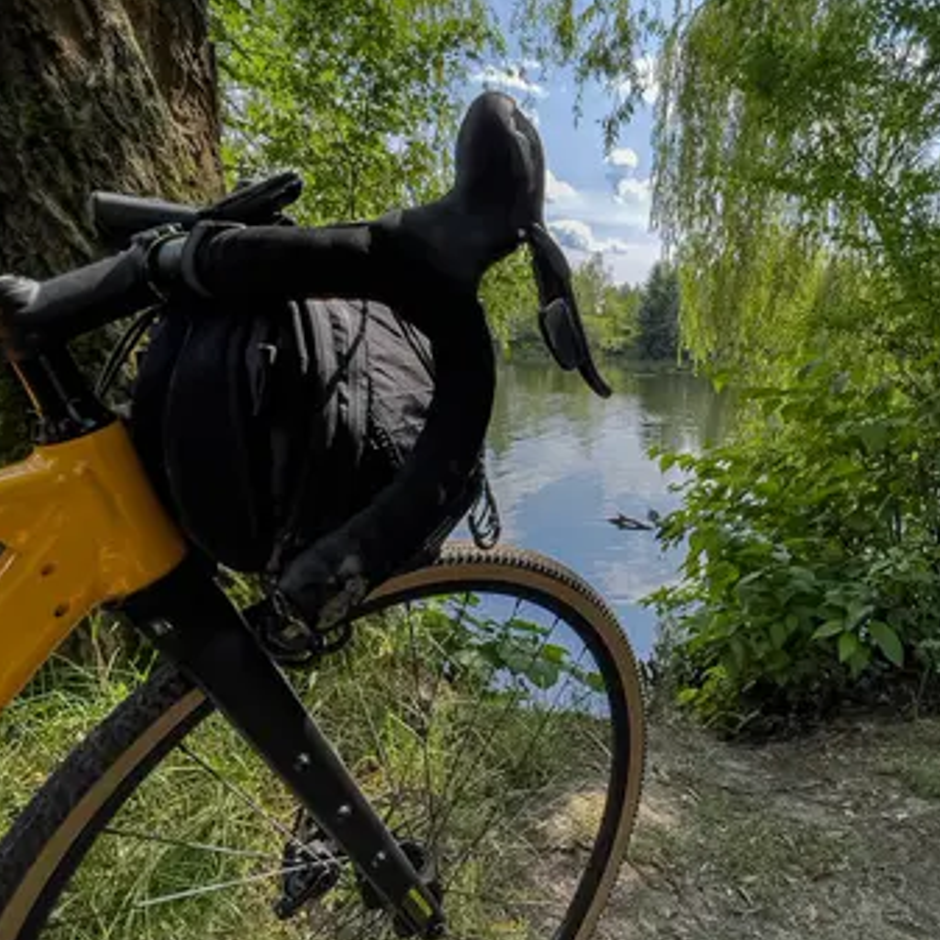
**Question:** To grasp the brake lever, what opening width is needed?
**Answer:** It's about 24 millimeters across.

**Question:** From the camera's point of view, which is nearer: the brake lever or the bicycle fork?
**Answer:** It's the brake lever.

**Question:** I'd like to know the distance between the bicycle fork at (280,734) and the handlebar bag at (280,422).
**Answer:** Roughly 244 millimeters.

